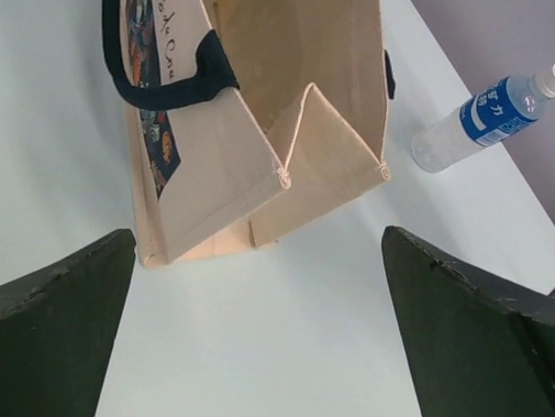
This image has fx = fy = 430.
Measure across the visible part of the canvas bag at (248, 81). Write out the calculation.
Actual span ≈ 18.9 cm
Opposite edges: (121, 93), (383, 70)
Span in pixels = √((383 - 121)² + (93 - 70)²) = 263 px
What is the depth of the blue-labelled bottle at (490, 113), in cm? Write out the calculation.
Actual span ≈ 6.2 cm
Opposite edges: (479, 93), (505, 137)
Span in pixels = √((505 - 479)² + (137 - 93)²) = 51 px
Depth = focal length · actual span / span in pixels = 430 · 6.2 / 51 = 52.3 cm
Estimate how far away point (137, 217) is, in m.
0.44
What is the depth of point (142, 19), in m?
0.38
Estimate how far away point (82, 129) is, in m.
0.45
